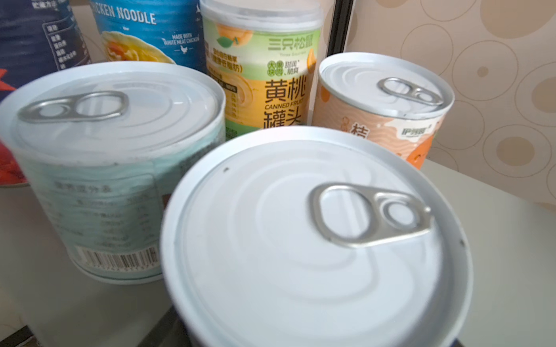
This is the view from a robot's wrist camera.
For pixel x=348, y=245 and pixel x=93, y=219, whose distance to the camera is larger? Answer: pixel x=93, y=219
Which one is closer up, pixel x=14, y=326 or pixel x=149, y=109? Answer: pixel x=149, y=109
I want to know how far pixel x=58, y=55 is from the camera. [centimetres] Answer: 13.5
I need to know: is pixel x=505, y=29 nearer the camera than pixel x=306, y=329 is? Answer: Nope
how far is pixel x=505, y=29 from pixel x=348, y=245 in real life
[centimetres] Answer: 57.0
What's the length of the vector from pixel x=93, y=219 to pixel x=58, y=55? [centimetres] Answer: 9.0
